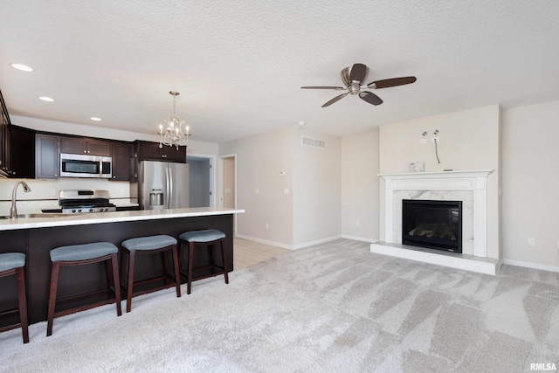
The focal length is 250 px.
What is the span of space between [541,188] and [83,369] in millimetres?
5667

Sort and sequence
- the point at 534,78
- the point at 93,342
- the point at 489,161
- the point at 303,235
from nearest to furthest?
the point at 93,342, the point at 534,78, the point at 489,161, the point at 303,235

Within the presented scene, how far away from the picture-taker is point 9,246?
218cm

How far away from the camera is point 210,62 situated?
2482 millimetres

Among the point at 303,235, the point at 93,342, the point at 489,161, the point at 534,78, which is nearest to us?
the point at 93,342

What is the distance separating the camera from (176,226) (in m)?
3.18

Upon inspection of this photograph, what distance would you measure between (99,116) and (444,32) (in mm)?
4893

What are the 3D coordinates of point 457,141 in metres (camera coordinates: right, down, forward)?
(2.85, -0.71, 4.08)

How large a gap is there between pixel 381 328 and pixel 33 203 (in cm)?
566

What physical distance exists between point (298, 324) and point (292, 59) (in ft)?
8.01

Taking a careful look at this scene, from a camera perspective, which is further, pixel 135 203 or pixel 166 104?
pixel 135 203

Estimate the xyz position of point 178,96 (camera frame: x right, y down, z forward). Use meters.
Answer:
(-1.33, -1.19, 3.36)

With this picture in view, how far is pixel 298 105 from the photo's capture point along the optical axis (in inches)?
147

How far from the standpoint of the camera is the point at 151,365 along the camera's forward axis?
5.67 ft

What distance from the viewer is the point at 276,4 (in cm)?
172

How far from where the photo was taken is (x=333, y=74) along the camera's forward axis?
9.04 feet

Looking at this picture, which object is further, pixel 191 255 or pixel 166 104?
pixel 166 104

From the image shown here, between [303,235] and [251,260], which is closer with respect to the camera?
[251,260]

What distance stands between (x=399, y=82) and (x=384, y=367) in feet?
7.66

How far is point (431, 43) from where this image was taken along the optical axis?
2156 mm

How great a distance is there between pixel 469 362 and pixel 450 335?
1.03 ft

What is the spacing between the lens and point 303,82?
295 centimetres

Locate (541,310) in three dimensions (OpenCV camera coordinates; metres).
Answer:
(2.57, 1.21, 2.49)
